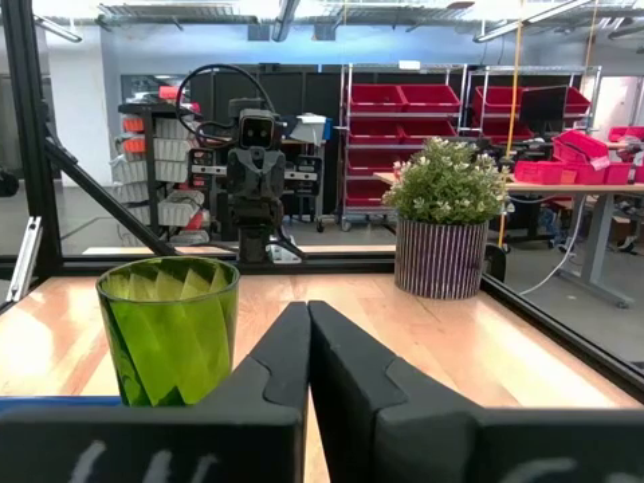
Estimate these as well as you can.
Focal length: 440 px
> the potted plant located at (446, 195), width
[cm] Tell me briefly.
The true width of the potted plant located at (446, 195) is 15.6 centimeters.
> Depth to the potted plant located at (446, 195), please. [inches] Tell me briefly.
The potted plant located at (446, 195) is at a depth of 23.7 inches.
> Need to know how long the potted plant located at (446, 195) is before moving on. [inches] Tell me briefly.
The overall length of the potted plant located at (446, 195) works out to 9.2 inches.
